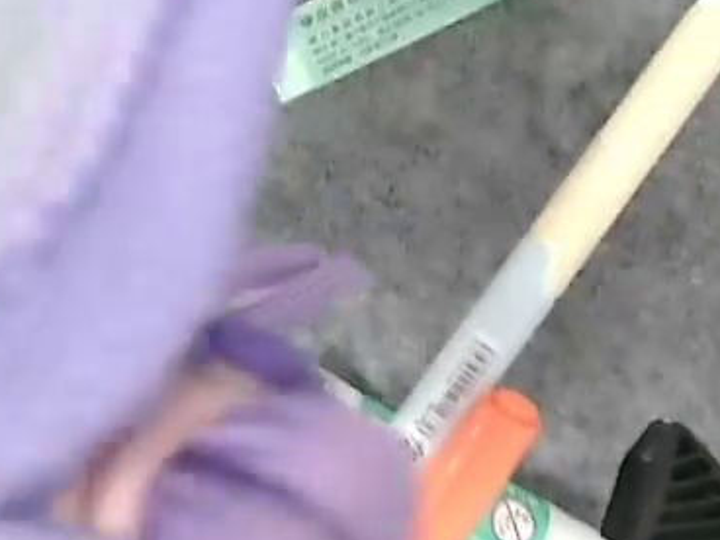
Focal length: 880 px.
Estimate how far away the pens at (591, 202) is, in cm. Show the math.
True span ~ 1.3 cm
Edge pixels: (562, 180), (615, 219)
Apparent span = sqrt((615 - 562)**2 + (219 - 180)**2) = 66 px
Distance from the camera = focal length * true span / apparent span = 880 * 1.3 / 66 = 17.3 cm
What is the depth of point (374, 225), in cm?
19.1
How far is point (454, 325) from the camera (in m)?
0.194
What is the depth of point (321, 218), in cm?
19.1
